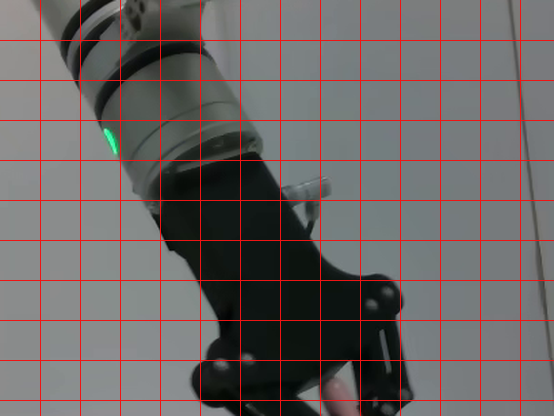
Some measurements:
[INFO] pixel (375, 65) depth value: 80 cm
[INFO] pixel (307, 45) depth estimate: 88 cm
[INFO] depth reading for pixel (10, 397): 80 cm
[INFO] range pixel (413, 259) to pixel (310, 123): 20 cm
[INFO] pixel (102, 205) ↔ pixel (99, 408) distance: 22 cm
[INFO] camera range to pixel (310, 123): 88 cm
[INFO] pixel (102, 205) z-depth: 88 cm
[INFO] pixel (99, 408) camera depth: 85 cm
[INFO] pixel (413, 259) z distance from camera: 77 cm
